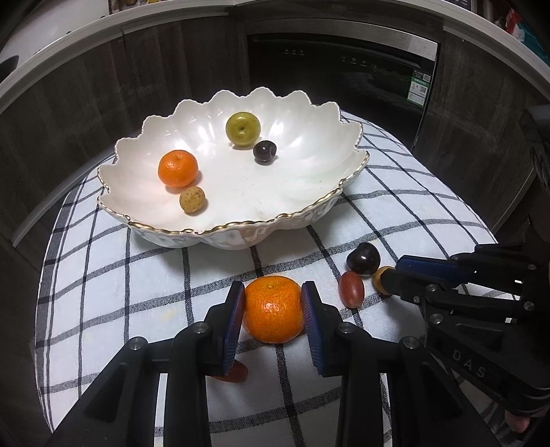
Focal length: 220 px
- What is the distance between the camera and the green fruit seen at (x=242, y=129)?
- 10.2 inches
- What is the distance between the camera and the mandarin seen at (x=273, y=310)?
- 4.5 inches
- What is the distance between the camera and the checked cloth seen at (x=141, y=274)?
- 6.6 inches
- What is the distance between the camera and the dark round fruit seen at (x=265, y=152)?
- 9.6 inches
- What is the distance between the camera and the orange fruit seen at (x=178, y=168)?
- 8.3 inches
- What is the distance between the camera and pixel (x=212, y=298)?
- 6.2 inches
